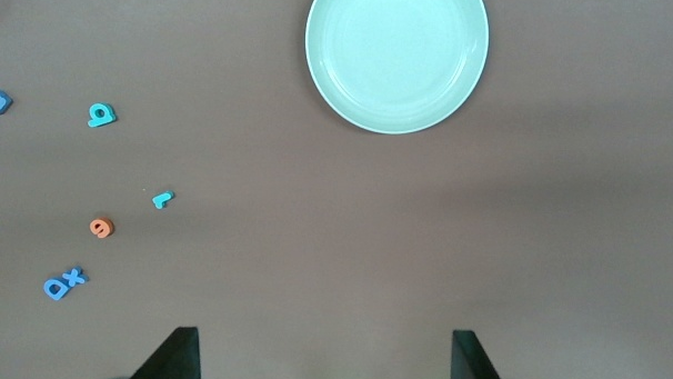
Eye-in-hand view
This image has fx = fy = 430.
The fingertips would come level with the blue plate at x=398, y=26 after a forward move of 33.9 centimeters.
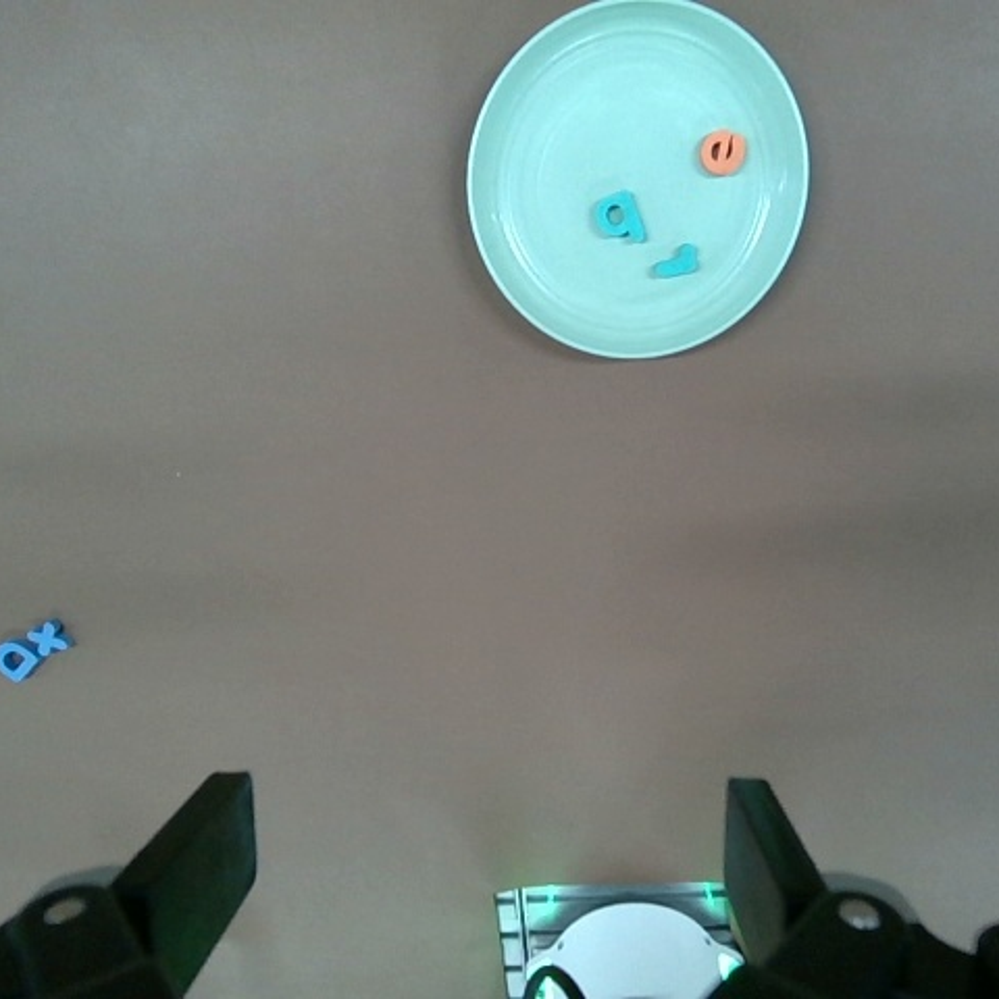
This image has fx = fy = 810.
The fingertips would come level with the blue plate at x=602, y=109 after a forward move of 34.0 centimeters.
